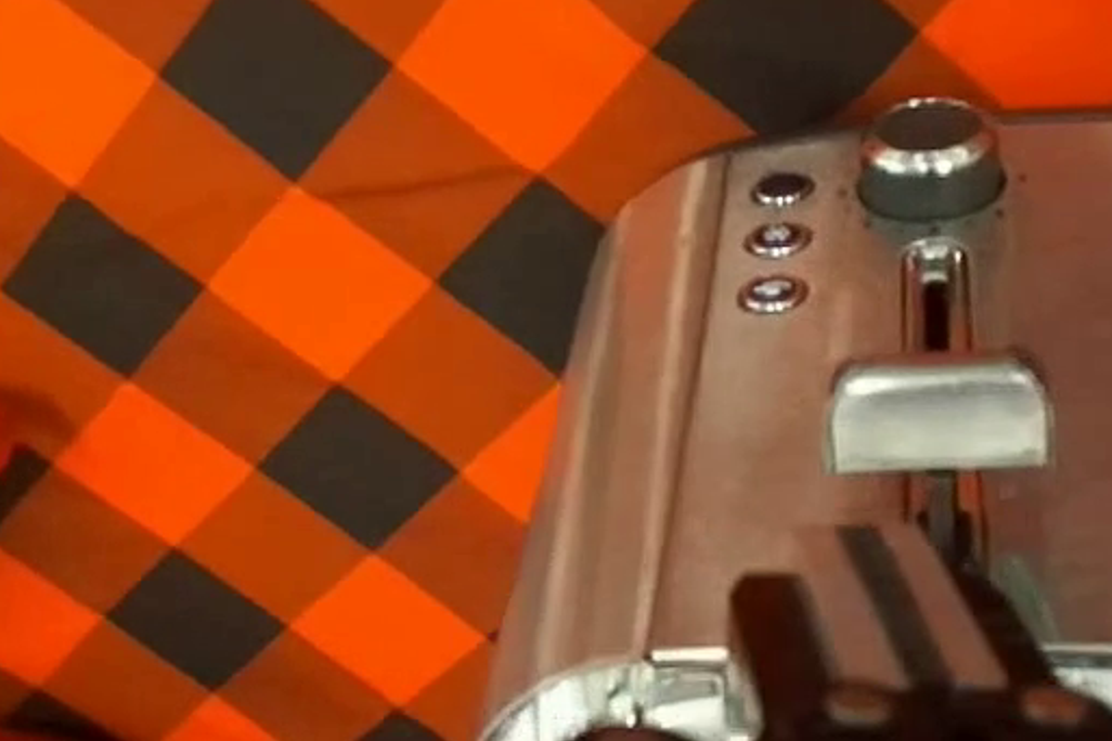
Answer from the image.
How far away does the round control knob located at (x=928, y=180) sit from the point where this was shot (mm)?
304

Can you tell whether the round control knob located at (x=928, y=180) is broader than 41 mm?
No.

